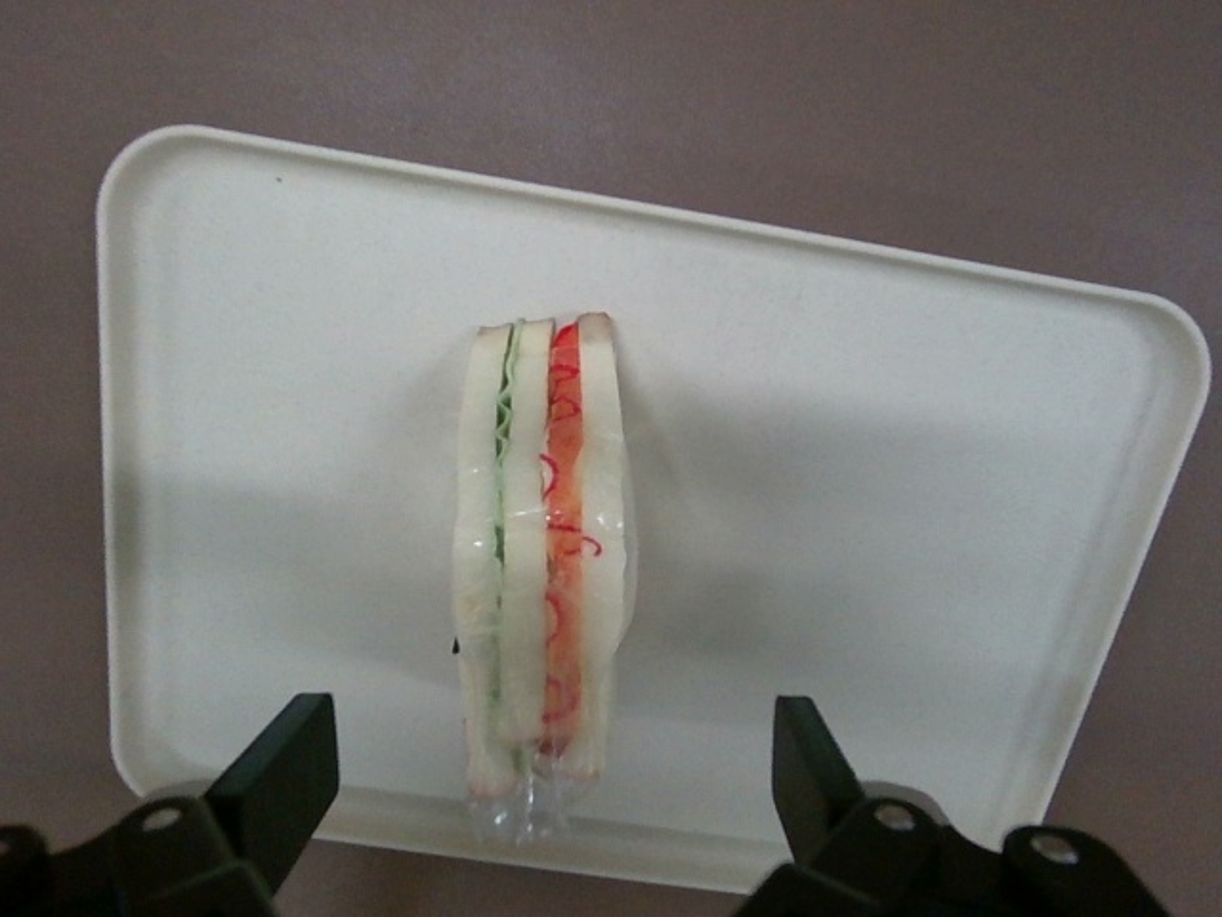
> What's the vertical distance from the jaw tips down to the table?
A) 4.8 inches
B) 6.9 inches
A) 4.8 inches
